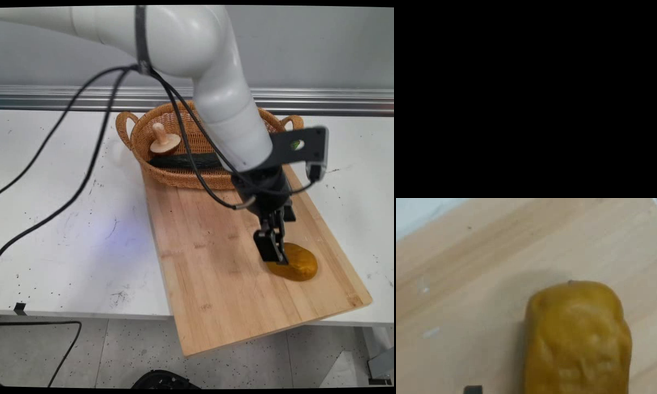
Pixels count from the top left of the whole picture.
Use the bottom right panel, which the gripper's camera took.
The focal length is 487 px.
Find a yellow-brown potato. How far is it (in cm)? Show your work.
Position in the image: (576, 372)
Endpoints: (522, 373), (629, 376)
Size in the image = √((629 − 522)² + (376 − 373)²) = 107 px
Actual size ≈ 5.2 cm
Depth = focal length × actual size ÷ size in the image = 487 × 5.2 ÷ 107 = 23.7 cm
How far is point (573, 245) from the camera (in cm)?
29.8
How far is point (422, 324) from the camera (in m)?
0.284
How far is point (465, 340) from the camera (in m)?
0.282
